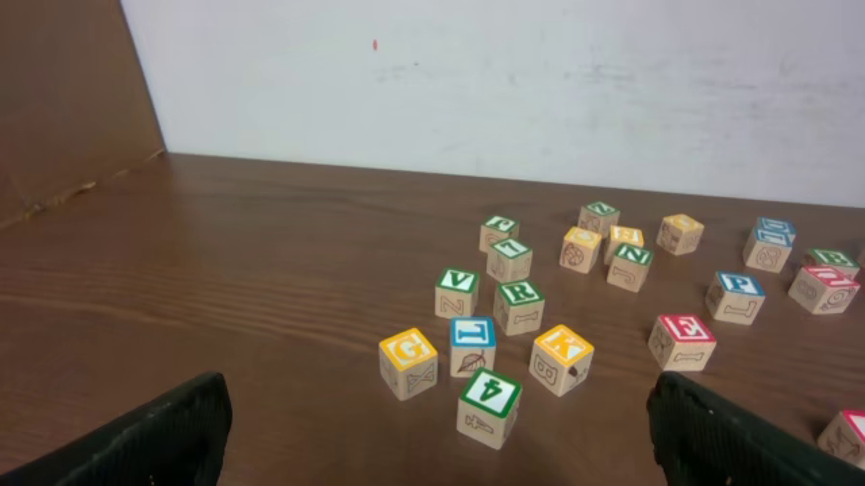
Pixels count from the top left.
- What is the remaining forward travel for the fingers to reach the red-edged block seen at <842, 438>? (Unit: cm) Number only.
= 10.6
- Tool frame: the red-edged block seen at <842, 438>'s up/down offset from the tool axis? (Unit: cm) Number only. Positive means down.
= 13.9
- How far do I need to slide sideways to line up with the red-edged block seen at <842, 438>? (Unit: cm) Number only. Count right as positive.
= 23.5
